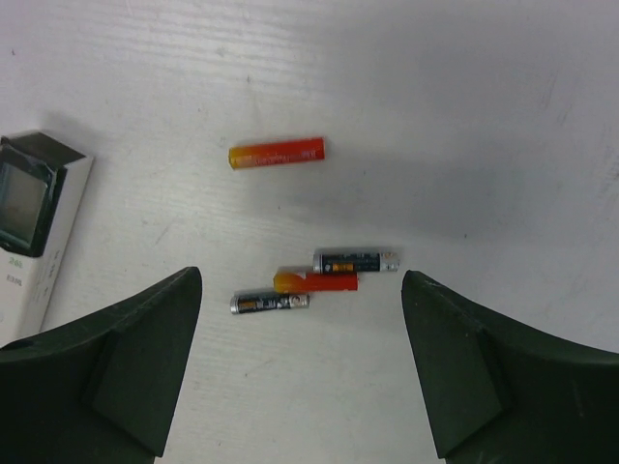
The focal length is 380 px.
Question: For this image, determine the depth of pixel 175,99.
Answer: About 16.9 centimeters from the camera.

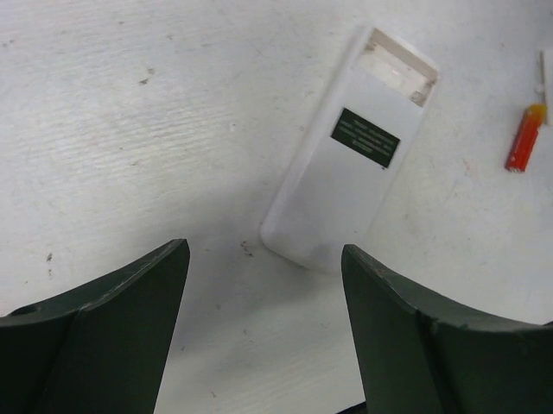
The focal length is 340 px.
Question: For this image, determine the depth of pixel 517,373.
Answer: About 4.5 centimeters from the camera.

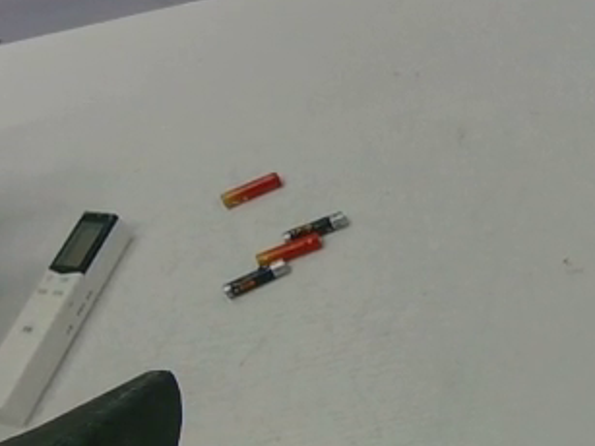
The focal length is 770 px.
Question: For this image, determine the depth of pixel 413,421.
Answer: About 40.5 centimeters from the camera.

